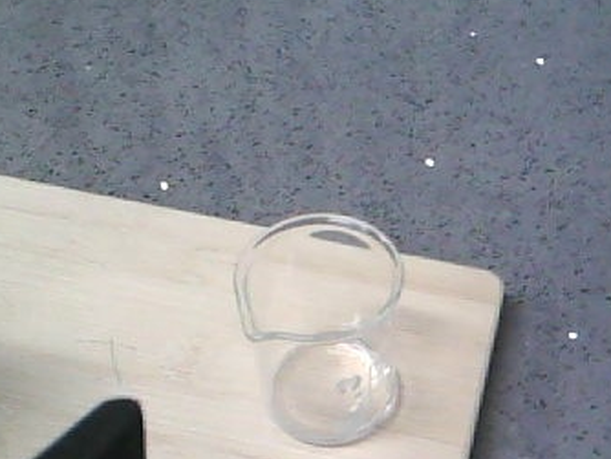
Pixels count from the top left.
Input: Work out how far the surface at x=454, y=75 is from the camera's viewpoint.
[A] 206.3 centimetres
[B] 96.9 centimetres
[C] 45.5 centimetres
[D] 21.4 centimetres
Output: [C] 45.5 centimetres
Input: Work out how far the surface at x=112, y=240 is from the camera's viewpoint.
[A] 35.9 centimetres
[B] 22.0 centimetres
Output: [A] 35.9 centimetres
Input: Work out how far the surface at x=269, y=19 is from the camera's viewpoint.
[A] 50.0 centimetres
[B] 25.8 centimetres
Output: [A] 50.0 centimetres
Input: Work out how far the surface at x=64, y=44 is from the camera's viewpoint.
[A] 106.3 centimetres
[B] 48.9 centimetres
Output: [B] 48.9 centimetres
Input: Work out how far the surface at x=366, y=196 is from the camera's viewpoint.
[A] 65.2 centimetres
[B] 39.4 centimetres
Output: [B] 39.4 centimetres
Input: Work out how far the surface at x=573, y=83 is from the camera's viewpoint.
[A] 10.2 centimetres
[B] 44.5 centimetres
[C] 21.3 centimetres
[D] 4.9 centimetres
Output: [B] 44.5 centimetres
